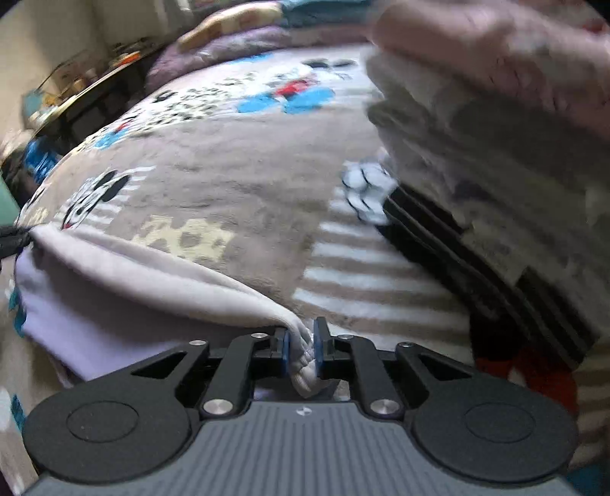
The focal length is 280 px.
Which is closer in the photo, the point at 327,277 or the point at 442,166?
the point at 442,166

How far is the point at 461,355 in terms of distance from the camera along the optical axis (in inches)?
5.74

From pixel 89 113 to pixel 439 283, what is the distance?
2.262 meters

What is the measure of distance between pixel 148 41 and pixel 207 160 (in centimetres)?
175.0

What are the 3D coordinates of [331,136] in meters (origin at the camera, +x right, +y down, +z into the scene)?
(0.037, -0.149, 0.325)

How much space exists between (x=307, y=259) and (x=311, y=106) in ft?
0.996

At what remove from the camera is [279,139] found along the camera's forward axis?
0.347 m

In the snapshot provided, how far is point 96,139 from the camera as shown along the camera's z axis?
28.79 inches

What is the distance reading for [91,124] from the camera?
143.1 cm

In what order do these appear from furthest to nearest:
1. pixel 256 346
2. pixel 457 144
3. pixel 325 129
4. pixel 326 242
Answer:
pixel 325 129, pixel 326 242, pixel 457 144, pixel 256 346

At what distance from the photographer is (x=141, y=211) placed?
319 millimetres

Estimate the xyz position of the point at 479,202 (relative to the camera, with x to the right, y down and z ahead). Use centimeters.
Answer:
(10.8, -3.3, 14.6)

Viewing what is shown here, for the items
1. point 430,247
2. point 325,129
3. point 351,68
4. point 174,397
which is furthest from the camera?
point 351,68

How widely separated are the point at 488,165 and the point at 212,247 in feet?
0.737

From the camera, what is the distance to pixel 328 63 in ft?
1.899

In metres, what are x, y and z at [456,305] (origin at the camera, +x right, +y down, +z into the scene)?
(0.103, 0.031, 0.167)

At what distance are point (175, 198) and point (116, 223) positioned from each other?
3.87 inches

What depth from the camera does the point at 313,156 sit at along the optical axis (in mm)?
303

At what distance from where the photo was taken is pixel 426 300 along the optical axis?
17.5 cm

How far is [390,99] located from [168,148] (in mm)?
420

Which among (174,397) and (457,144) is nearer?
(174,397)

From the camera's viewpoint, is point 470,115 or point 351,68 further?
point 351,68

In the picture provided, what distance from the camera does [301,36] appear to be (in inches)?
29.91
